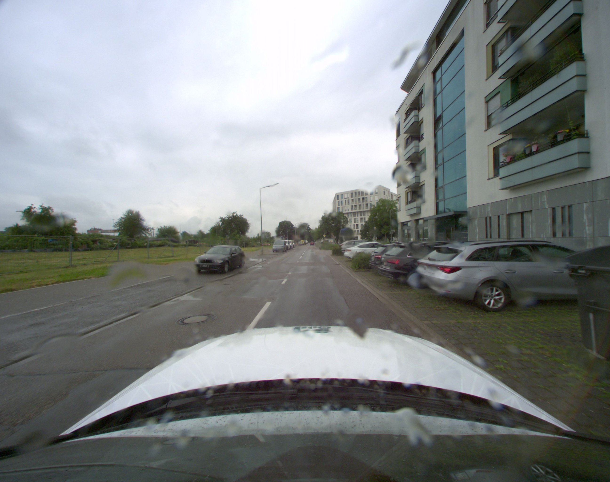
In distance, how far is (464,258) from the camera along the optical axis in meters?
5.05

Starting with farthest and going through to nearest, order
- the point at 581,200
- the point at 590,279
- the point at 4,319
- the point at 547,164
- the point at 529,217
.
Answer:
the point at 529,217, the point at 547,164, the point at 581,200, the point at 4,319, the point at 590,279

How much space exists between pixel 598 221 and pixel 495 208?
181 inches

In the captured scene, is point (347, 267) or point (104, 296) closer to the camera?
point (104, 296)

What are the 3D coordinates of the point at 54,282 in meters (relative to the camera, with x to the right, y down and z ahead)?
(-9.46, 1.58, 8.49)

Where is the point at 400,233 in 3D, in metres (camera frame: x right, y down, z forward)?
(10.39, -0.66, 25.84)

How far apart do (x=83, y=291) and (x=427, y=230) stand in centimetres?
2201

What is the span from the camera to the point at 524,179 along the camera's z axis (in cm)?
1026

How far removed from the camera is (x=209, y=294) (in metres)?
7.12

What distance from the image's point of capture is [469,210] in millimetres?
14560

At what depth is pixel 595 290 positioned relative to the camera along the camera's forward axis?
97.0 inches

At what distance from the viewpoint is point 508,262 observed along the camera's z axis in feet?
15.9

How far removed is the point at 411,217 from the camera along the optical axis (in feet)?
75.7

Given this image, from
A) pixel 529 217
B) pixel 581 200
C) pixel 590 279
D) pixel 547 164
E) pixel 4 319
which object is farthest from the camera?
pixel 529 217

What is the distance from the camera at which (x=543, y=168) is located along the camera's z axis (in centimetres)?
942

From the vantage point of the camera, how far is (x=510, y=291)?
4775 millimetres

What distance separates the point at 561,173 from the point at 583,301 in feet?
31.8

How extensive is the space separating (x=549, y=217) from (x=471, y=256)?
814cm

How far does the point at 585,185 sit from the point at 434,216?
8769 millimetres

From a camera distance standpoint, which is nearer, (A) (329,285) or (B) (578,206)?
(A) (329,285)

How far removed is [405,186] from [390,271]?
1993 cm

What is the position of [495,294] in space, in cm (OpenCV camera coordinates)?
(392, 114, 480)

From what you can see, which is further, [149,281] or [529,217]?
[529,217]
